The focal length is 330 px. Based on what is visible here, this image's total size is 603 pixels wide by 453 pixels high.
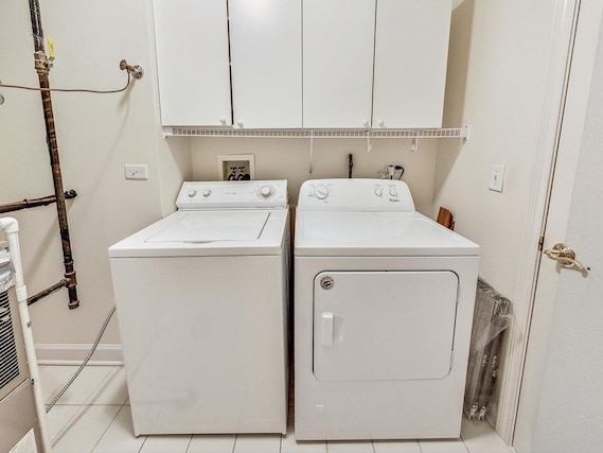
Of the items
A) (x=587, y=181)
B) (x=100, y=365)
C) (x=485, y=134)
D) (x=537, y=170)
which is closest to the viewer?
(x=587, y=181)

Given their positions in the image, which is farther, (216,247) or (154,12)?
(154,12)

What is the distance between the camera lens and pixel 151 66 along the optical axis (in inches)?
68.3

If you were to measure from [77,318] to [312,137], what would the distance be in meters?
1.81

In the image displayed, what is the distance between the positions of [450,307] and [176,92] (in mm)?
1731

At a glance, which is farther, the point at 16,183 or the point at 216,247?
the point at 16,183

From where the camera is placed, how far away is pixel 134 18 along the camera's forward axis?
1.69 meters

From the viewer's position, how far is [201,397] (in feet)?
4.84

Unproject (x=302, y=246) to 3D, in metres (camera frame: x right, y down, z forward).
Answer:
(0.00, 0.08, 1.32)

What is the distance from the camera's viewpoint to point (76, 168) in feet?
6.08

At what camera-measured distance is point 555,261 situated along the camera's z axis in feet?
3.97

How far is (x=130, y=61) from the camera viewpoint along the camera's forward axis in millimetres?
1730

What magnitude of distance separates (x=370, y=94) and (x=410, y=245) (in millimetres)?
940

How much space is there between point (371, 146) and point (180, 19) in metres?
1.33

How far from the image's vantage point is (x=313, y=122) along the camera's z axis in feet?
6.08

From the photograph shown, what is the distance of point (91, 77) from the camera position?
5.77 ft

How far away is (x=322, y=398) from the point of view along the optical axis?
146 centimetres

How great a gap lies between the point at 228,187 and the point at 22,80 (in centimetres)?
118

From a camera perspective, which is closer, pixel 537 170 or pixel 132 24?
pixel 537 170

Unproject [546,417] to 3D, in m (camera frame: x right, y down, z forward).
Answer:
(0.91, 0.71, 1.23)

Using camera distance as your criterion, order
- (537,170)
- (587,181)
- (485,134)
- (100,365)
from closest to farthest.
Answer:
(587,181), (537,170), (485,134), (100,365)

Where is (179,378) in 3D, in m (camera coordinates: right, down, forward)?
(-0.53, 0.66, 1.45)

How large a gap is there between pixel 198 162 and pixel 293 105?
83 centimetres
